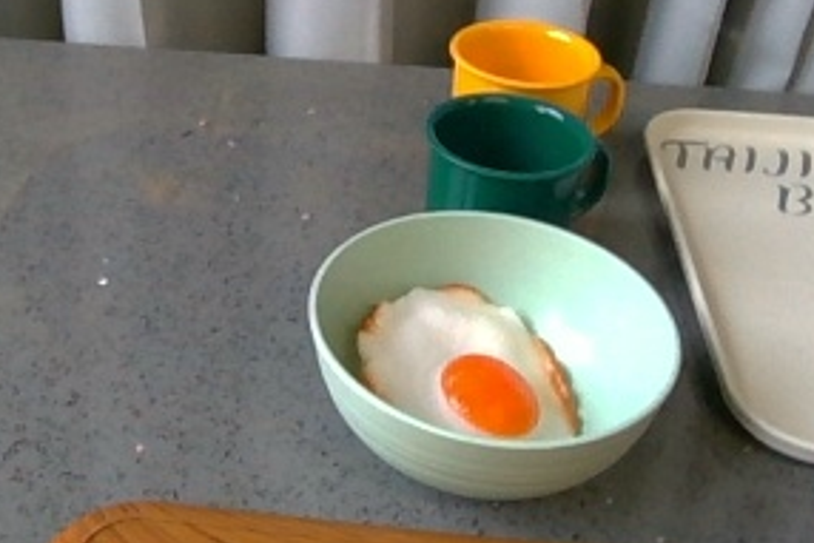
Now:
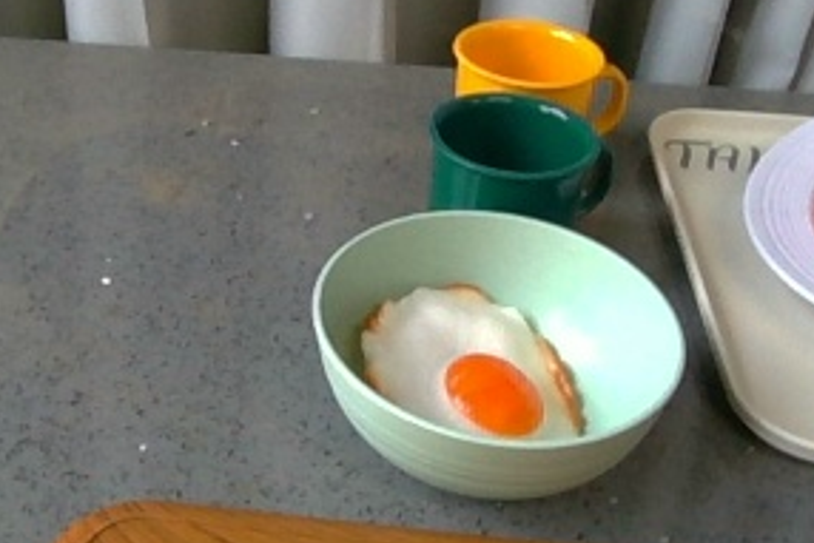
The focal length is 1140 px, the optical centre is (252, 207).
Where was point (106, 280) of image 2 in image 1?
[103, 280]
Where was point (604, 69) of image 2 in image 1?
[601, 70]
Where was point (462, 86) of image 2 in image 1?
[458, 87]
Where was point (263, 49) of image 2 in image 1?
[259, 50]
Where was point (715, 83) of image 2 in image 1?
[712, 84]
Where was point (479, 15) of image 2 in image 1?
[476, 16]
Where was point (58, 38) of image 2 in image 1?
[55, 39]
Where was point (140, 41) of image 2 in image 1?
[137, 42]
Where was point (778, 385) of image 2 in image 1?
[775, 385]
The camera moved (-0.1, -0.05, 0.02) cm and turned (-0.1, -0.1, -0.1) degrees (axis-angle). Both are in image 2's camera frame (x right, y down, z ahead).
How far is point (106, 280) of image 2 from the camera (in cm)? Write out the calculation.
Match in image 1: (103, 280)
Lens distortion: small
Corrected for the turn = (103, 280) rotated by (0.1, 0.1, 0.1) degrees = (105, 278)
Shift in y = 278 - 280 = -2 px, too small to triangulate
Depth ≈ 51.0 cm
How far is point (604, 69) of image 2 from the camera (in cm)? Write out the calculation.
Match in image 1: (601, 70)
Lens distortion: small
Corrected for the turn = (601, 70) rotated by (0.1, 0.1, 0.1) degrees = (603, 69)
Shift in x = 603 - 604 = -1 px, too small to triangulate
Depth ≈ 57.8 cm
